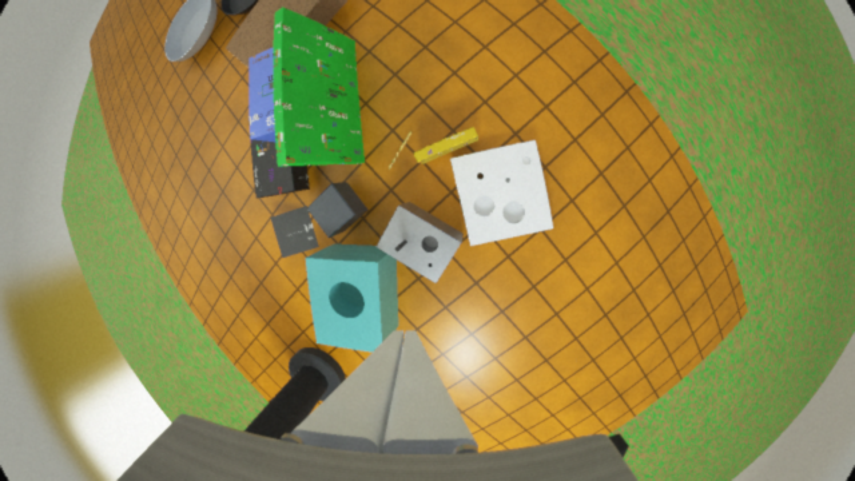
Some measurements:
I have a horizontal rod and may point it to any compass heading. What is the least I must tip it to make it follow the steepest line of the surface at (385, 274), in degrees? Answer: 90°
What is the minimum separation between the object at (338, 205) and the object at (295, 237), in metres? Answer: 0.024m
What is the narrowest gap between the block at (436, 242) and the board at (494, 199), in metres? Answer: 0.006m
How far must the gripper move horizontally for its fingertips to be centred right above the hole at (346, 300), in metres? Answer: 0.109m
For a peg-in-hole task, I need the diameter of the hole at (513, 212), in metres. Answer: 0.023m
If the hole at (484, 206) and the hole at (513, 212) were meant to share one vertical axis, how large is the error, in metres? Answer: 0.031m
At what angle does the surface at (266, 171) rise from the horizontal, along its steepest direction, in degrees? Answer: 0°
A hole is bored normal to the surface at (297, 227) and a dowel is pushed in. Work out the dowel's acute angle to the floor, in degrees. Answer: 69°
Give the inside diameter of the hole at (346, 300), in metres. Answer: 0.040m
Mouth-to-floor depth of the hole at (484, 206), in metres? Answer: 0.008m
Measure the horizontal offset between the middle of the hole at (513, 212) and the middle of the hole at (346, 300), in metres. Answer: 0.185m
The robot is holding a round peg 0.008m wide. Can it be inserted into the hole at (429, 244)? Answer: yep
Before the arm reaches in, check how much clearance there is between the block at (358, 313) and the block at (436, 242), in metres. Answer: 0.005m
